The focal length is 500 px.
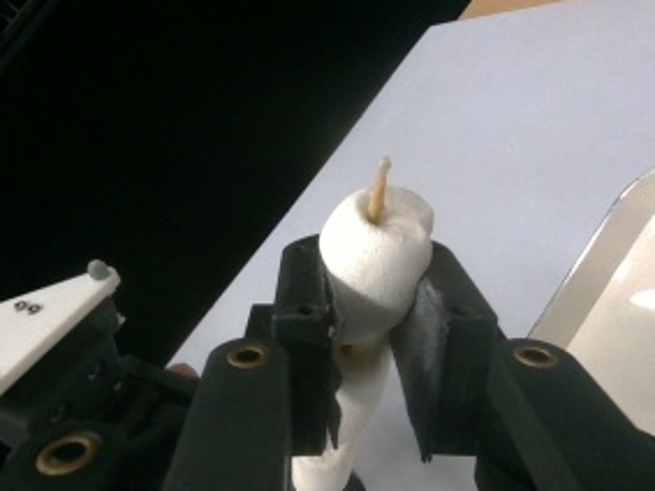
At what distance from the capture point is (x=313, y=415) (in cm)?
7.6

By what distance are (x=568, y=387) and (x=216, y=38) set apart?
88.0 centimetres

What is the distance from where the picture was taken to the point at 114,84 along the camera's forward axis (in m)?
0.854

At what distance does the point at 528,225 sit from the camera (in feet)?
0.951

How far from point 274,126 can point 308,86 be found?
90 mm

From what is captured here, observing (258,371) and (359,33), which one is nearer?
(258,371)

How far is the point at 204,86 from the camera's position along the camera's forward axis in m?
0.858

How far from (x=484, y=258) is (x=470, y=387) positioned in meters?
0.234

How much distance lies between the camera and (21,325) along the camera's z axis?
0.155 meters

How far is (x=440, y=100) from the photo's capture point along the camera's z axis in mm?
439

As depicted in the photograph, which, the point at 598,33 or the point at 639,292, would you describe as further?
the point at 598,33

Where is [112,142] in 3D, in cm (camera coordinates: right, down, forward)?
(-38.1, -18.2, 87.8)

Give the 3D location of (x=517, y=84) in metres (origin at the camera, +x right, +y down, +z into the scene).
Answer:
(0.139, -0.119, 0.376)

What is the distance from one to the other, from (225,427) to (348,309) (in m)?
0.041

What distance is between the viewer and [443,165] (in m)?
0.383

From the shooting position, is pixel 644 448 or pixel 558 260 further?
pixel 558 260

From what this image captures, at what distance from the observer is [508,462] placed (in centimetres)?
6.7

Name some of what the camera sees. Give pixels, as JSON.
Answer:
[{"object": "top marshmallow", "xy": [378, 246]}]
